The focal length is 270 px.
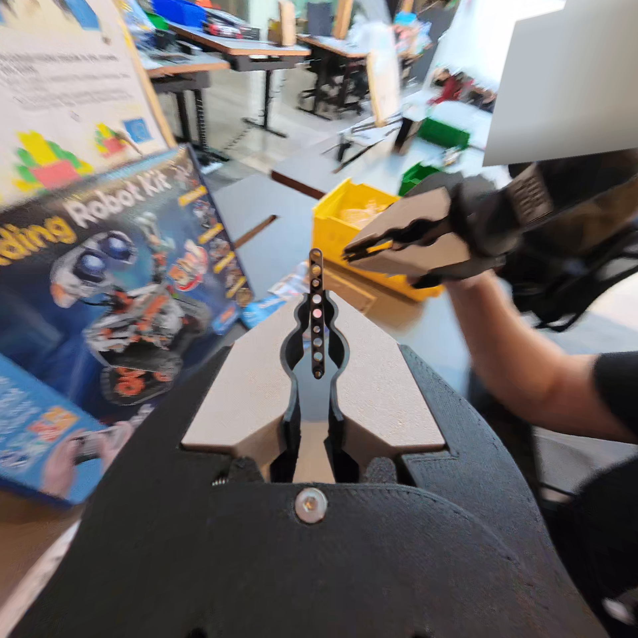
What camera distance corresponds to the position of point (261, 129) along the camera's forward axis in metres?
3.130

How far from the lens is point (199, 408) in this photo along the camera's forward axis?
73 mm

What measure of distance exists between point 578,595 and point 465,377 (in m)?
0.467

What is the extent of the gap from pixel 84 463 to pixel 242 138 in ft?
10.926

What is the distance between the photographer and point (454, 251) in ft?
0.722

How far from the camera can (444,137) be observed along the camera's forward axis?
1.397m

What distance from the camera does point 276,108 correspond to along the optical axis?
380.8 centimetres

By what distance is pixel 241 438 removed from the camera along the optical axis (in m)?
0.066

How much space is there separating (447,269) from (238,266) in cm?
30.0

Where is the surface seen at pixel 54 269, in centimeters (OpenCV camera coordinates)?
(-21.1, -4.0, 21.4)

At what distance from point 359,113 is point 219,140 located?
9.651 ft

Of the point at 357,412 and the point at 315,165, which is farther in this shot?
the point at 315,165

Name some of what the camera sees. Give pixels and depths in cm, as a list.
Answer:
- black perforated beam [316,312]: 14.5 cm
- yellow bin [331,229]: 52.8 cm

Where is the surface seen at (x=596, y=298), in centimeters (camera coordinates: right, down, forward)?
(103.0, -7.7, 99.5)

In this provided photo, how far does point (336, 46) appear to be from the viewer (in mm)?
3545

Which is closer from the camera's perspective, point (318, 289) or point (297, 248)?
point (318, 289)

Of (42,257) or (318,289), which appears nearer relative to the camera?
(318,289)

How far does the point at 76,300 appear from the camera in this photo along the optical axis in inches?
9.00
